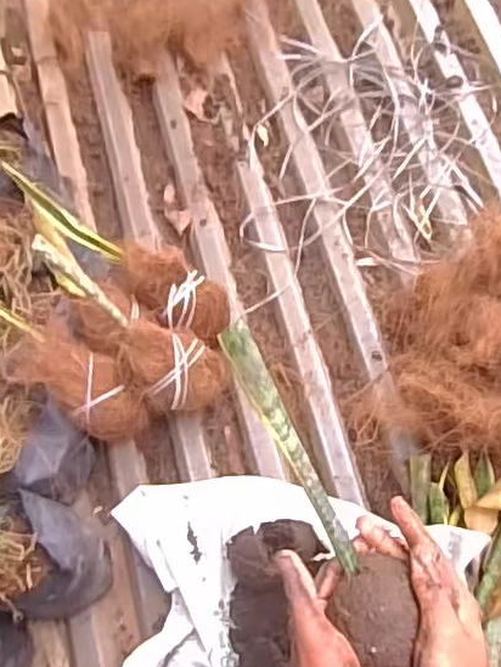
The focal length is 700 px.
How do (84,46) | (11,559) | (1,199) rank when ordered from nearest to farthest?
(11,559) < (1,199) < (84,46)

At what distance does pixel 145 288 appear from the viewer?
0.86 meters

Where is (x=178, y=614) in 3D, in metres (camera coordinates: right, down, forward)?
(-0.077, 0.296, 0.708)

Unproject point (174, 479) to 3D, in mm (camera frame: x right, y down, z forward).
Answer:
(-92, 182, 860)

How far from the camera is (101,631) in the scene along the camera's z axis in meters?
0.77

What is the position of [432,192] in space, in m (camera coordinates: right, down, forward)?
(0.253, -0.185, 0.997)

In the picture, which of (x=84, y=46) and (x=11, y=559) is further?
(x=84, y=46)

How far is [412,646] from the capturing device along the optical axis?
399mm

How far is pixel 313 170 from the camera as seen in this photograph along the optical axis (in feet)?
3.44

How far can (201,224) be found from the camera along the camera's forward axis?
40.44 inches

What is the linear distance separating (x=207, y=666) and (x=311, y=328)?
44.2cm

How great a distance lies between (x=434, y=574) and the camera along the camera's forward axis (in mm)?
415

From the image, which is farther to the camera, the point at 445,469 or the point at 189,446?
the point at 189,446

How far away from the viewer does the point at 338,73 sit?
1126mm

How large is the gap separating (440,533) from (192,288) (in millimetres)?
427

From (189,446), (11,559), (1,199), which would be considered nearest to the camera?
(11,559)

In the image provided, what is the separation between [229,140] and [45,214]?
0.34 meters

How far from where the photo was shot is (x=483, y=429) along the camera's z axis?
680mm

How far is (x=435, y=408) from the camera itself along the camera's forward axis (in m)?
0.72

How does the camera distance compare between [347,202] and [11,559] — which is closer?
[11,559]

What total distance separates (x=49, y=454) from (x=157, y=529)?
0.14 m

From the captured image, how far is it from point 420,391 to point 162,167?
21.48 inches

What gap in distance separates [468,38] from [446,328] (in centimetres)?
58.8
